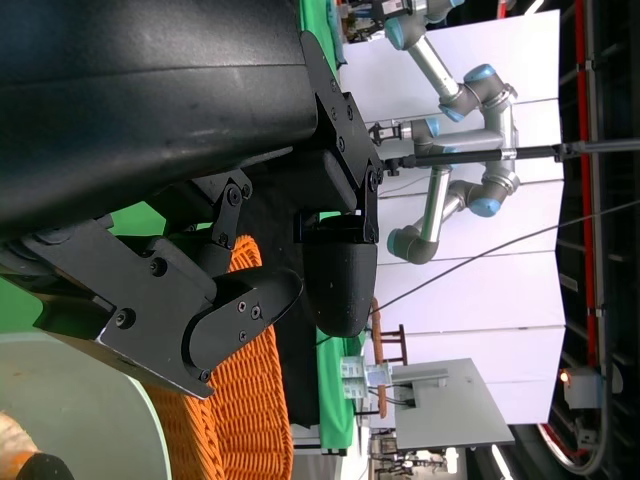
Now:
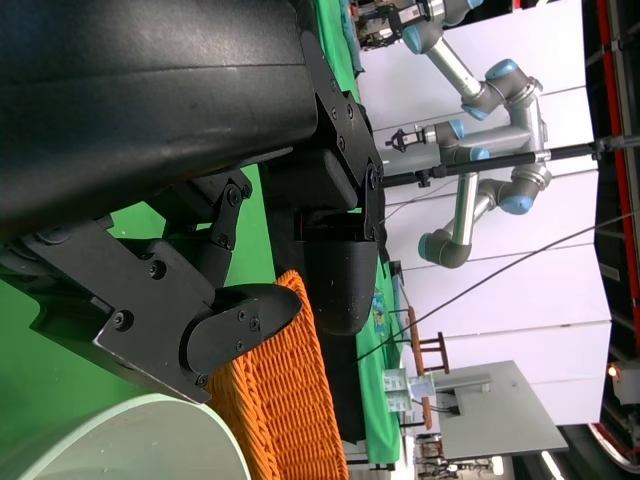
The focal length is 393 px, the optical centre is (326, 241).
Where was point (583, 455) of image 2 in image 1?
[531, 456]
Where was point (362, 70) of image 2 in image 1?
[344, 62]
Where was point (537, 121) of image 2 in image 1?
[510, 127]
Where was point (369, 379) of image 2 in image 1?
[327, 365]
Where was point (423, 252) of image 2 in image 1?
[391, 247]
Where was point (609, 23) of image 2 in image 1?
[584, 43]
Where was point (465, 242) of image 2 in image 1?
[433, 239]
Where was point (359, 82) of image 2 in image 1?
[341, 73]
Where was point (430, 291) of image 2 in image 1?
[396, 287]
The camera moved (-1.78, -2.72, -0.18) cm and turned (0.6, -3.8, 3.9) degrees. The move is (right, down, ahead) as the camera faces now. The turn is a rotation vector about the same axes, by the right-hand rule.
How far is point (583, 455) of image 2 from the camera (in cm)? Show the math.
Match in image 1: (531, 456)
Lens distortion: small
Without the rotation = (531, 456) rotated by (-0.6, 3.8, -3.9) degrees = (582, 454)
Shift in x = 582 - 583 = -1 px, too small to triangulate
Depth by eye ≈ 478.8 cm
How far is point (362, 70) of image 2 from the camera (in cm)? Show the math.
Match in image 1: (344, 62)
Lens distortion: small
Without the rotation = (344, 62) rotated by (-0.6, 3.8, -3.9) degrees = (358, 65)
Shift in y = 65 - 70 = -5 px, too small to triangulate
Depth by eye ≈ 168.0 cm
